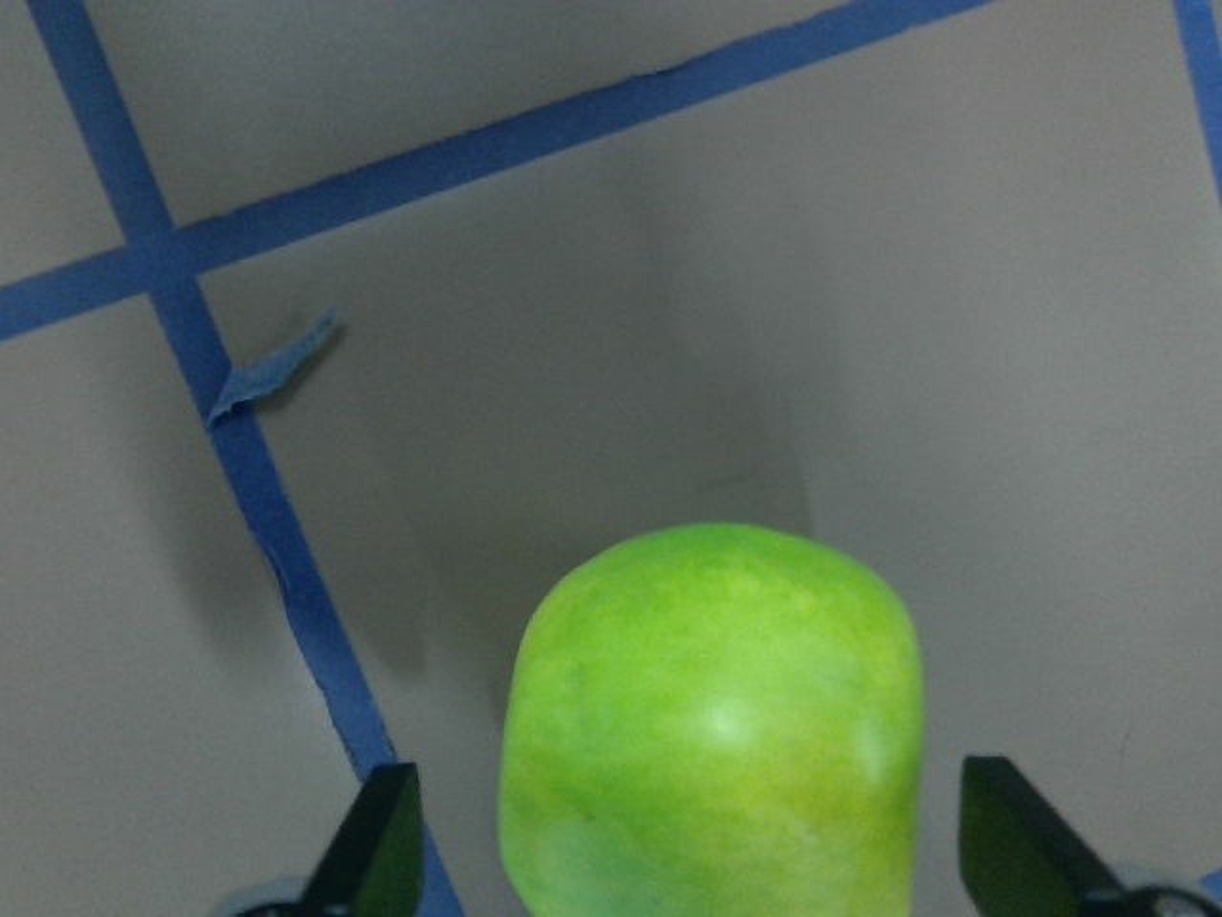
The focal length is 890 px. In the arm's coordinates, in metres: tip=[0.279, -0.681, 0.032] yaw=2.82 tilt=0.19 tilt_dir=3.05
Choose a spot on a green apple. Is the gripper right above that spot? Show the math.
Green apple: at (711, 759)
Where the gripper would land: (684, 779)
Offset right in the image ~ -0.003 m
Offset up in the image ~ 0.015 m
Image right, in the arm's axes = (cos(yaw), sin(yaw)) = (cos(2.82), sin(2.82)) = (-0.949, 0.316)
Image up, in the arm's axes = (-sin(yaw), cos(yaw)) = (-0.316, -0.949)
Move = offset right * image right + offset up * image up = -0.003 * (-0.949, 0.316) + 0.015 * (-0.316, -0.949) = (-0.002, -0.015) m
New position = tip + move = (0.279, -0.681) + (-0.002, -0.015) = (0.277, -0.696) m
Distance to move = sqrt((-0.002)**2 + (-0.015)**2) = 0.015 m
Lined up (within 0.02 m)? 0.015 < 0.02, so yes
